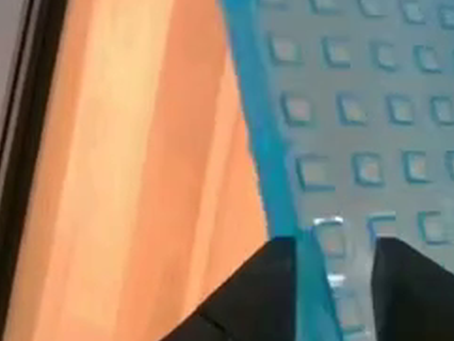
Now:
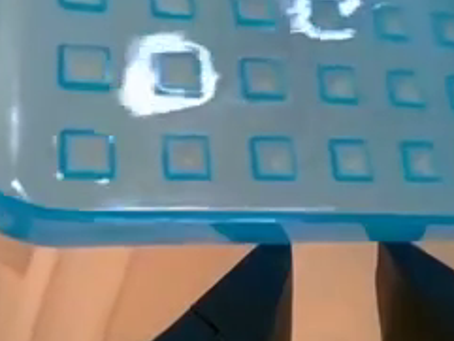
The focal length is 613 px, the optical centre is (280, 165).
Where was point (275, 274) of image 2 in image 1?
on the gripper
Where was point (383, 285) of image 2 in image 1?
on the gripper
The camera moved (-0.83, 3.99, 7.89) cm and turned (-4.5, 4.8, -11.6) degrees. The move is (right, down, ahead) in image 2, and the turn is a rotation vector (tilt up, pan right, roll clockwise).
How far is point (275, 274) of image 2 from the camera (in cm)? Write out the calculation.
In image 1: it moves with the camera, so can't triangulate
Depth by eye ≈ 8.9 cm
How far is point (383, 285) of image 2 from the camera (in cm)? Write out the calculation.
In image 1: it moves with the camera, so can't triangulate
Depth by eye ≈ 9.8 cm
